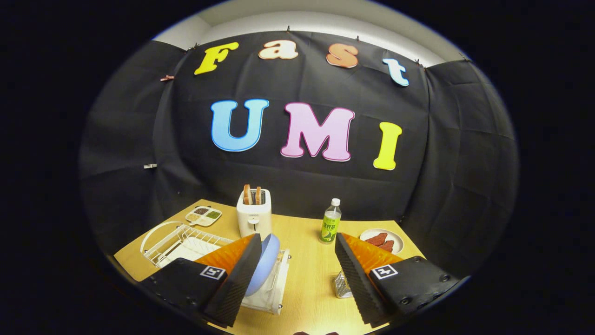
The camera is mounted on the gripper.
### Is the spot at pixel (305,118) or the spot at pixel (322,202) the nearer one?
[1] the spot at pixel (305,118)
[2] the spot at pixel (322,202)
1

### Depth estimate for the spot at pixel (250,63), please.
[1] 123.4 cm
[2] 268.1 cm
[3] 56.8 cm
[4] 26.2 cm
3

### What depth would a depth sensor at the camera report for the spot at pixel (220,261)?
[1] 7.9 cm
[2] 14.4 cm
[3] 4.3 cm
1

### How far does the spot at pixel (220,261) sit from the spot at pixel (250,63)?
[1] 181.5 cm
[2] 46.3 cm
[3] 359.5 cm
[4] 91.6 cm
4

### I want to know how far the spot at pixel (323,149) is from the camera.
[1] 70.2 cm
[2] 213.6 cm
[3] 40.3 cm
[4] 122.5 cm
1

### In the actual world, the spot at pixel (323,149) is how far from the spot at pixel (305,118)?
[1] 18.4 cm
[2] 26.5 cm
1

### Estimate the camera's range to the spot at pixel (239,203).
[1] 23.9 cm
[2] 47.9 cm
2

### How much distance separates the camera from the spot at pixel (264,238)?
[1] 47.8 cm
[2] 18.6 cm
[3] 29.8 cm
1

